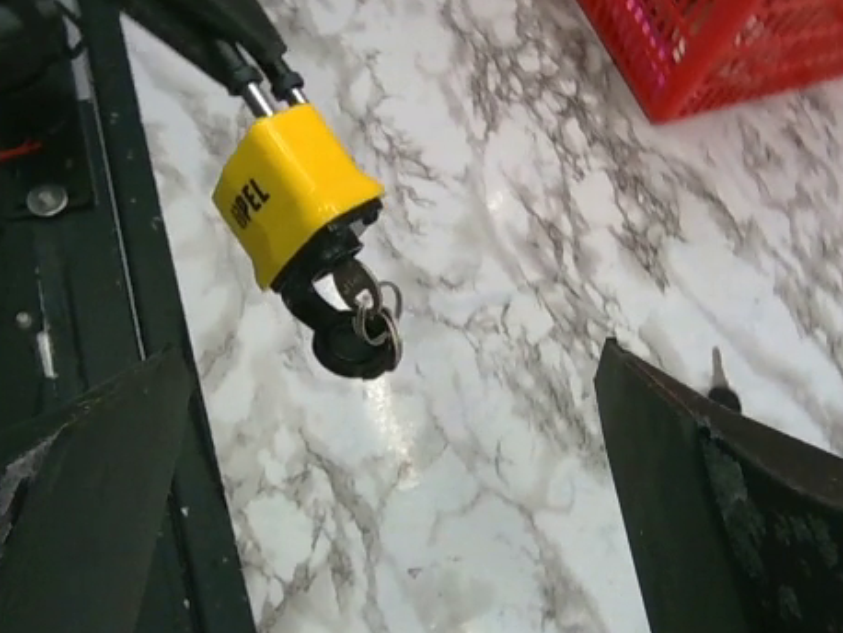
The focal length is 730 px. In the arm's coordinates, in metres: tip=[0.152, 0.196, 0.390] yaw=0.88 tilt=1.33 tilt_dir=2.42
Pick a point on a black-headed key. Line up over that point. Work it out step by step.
Black-headed key: pixel (350, 337)
Going straight down, the gripper lands at: (347, 554)
Offset right in the image ≈ -0.007 m
Offset up in the image ≈ 0.029 m
Image right, in the arm's axes = (cos(yaw), sin(yaw)) = (cos(0.88), sin(0.88)) = (0.637, 0.771)
Image up, in the arm's axes = (-sin(yaw), cos(yaw)) = (-0.771, 0.637)
Move = offset right × image right + offset up × image up = -0.007 × (0.637, 0.771) + 0.029 × (-0.771, 0.637) = (-0.027, 0.013) m
New position = tip + move = (0.152, 0.196) + (-0.027, 0.013) = (0.125, 0.209) m
Length of the move = √((-0.027)² + 0.013²) = 0.030 m
Lined up before moving (within 0.02 m)? 0.030 ≥ 0.02, so no
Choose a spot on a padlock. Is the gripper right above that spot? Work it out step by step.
Padlock: pixel (289, 199)
Going straight down, the gripper lands at: (347, 554)
Offset right in the image ≈ -0.025 m
Offset up in the image ≈ 0.053 m
Image right, in the arm's axes = (cos(yaw), sin(yaw)) = (cos(0.88), sin(0.88)) = (0.637, 0.771)
Image up, in the arm's axes = (-sin(yaw), cos(yaw)) = (-0.771, 0.637)
Move = offset right × image right + offset up × image up = -0.025 × (0.637, 0.771) + 0.053 × (-0.771, 0.637) = (-0.057, 0.014) m
New position = tip + move = (0.152, 0.196) + (-0.057, 0.014) = (0.095, 0.210) m
Length of the move = √((-0.057)² + 0.014²) = 0.059 m
Lined up (within 0.02 m)? 0.059 ≥ 0.02, so no
